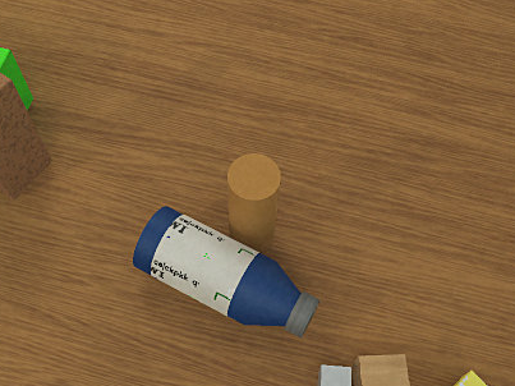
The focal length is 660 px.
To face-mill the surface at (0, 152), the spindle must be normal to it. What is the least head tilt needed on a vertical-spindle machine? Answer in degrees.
roughly 90°
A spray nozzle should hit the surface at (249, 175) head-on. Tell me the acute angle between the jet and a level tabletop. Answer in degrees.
roughly 90°
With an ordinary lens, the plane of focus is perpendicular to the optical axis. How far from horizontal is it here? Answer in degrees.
roughly 28°
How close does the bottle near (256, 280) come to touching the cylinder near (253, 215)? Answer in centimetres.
roughly 0.6cm
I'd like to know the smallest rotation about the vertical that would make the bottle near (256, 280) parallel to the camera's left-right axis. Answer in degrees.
roughly 28°
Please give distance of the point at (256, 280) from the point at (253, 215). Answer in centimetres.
roughly 4.4cm
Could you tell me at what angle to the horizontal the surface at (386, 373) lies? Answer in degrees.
roughly 0°
